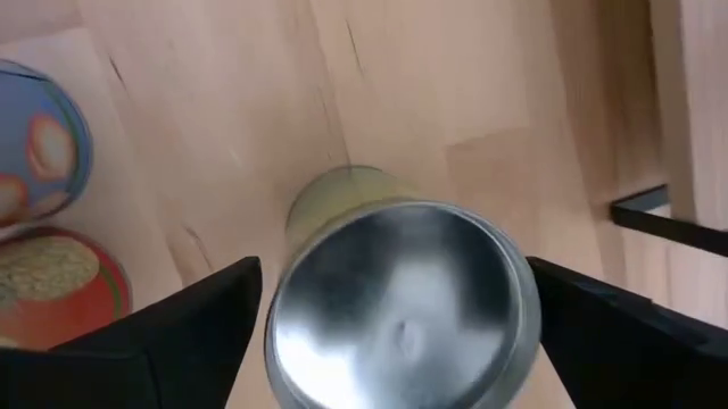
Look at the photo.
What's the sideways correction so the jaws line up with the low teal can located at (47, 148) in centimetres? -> left by 13.0 centimetres
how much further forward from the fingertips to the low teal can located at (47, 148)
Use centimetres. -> roughly 4.2 centimetres
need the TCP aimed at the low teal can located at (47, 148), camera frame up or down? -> up
